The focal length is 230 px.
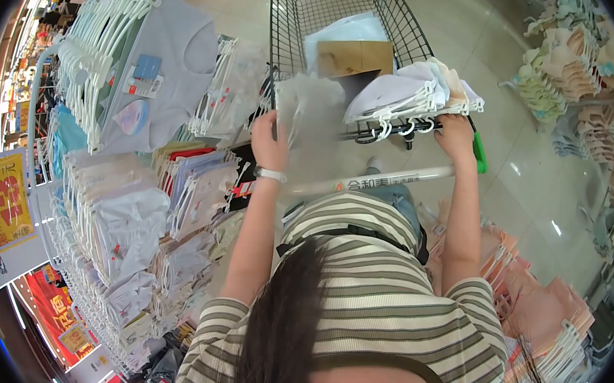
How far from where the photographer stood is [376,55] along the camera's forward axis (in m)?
0.803

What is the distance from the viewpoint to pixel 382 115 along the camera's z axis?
45.2cm

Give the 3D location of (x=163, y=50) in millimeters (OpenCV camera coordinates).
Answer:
(-243, -232, 261)

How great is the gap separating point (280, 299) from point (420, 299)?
149mm

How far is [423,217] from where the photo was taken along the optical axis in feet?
4.228

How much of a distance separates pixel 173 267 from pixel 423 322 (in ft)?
3.084

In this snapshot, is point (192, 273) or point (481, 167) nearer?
point (481, 167)

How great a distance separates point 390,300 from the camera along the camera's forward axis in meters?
0.201

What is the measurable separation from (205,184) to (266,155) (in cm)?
34.0

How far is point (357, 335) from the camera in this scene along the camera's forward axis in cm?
17.5

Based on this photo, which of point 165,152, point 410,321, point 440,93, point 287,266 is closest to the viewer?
point 410,321

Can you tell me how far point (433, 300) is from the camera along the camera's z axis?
20.0cm

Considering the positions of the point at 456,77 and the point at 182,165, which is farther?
the point at 182,165

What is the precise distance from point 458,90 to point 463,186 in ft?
0.654

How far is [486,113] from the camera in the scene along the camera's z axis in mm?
1024

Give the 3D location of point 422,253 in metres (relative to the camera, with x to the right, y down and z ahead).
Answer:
(0.212, 0.116, 0.365)

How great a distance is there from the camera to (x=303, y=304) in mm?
197

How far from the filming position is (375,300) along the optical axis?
20.1 cm

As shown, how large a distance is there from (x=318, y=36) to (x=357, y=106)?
0.542 m

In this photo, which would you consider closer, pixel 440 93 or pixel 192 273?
pixel 440 93

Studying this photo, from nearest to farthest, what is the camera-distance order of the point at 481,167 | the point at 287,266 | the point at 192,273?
the point at 287,266 → the point at 481,167 → the point at 192,273

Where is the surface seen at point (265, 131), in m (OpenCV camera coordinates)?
(-0.082, -0.117, 0.425)

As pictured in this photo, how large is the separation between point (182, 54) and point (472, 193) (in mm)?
599
